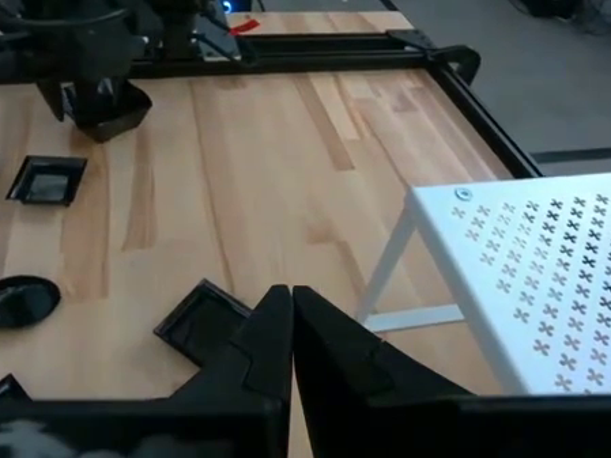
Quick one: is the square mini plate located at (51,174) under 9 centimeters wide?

Yes

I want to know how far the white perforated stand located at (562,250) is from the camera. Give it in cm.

23.2 centimeters

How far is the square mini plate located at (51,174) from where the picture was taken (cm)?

43.9 centimeters

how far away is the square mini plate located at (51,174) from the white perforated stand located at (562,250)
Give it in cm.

42.6 centimeters

